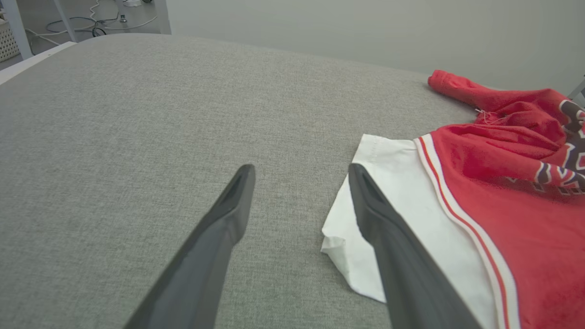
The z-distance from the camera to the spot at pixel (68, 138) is nineteen centimetres.
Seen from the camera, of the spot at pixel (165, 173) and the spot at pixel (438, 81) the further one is the spot at pixel (438, 81).
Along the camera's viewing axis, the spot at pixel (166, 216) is sixteen centimetres out.
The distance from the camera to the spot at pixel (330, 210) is seventeen centimetres.
